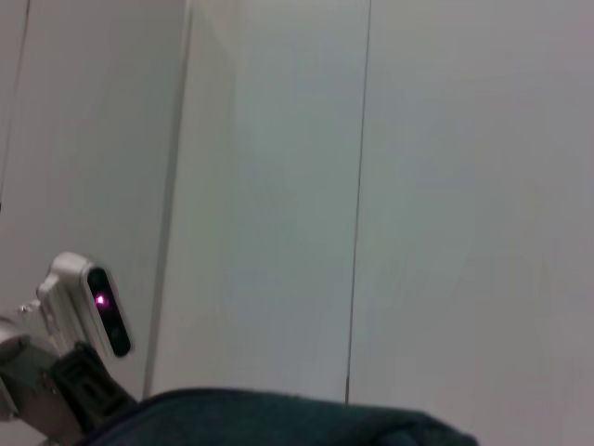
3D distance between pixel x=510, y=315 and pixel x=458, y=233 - 8.3 cm
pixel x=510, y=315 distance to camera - 45.1 cm
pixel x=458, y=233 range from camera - 49.5 cm
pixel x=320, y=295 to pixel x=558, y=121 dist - 31.3 cm
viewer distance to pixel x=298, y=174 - 69.9 cm
